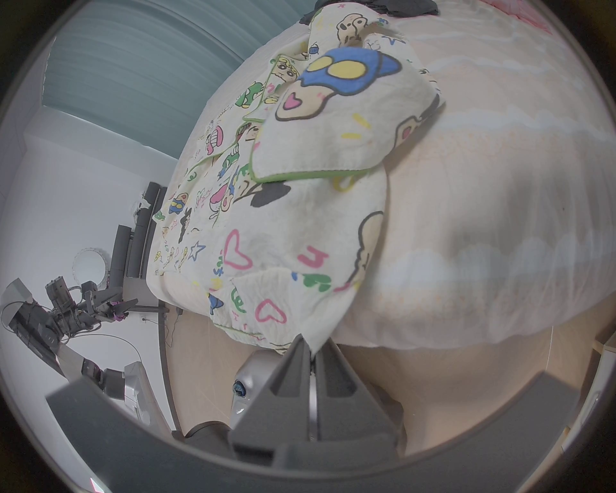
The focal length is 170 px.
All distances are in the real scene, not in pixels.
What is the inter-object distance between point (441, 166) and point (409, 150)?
19mm

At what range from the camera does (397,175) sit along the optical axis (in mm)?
73

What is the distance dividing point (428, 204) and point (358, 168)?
0.036 meters

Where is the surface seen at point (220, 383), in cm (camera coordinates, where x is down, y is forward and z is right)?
(82.8, 75.7, -52.7)

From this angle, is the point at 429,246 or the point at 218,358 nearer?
the point at 429,246

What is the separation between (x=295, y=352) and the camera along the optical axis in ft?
0.206

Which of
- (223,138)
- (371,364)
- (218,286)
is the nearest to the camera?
(218,286)

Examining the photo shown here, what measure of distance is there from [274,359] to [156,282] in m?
0.406

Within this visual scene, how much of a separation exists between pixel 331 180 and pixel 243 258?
50 millimetres

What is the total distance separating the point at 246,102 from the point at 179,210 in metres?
0.242

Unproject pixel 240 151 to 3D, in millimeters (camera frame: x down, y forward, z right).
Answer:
(-116, 178, -82)

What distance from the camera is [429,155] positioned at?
64 millimetres

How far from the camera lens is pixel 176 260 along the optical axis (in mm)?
240

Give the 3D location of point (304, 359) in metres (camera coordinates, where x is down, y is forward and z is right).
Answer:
(0.047, 0.061, -0.001)

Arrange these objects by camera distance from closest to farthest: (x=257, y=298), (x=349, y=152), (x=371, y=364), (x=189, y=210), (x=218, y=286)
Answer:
(x=349, y=152)
(x=257, y=298)
(x=218, y=286)
(x=189, y=210)
(x=371, y=364)

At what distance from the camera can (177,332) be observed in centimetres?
128.8

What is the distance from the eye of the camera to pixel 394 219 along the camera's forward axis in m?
0.072

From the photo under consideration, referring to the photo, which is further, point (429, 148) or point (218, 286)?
point (218, 286)

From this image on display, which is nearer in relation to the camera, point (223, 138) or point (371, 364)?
point (223, 138)

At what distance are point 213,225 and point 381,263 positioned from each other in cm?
15.5

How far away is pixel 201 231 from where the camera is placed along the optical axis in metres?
0.164

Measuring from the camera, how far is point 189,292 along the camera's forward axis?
211 millimetres

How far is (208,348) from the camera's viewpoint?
895 mm
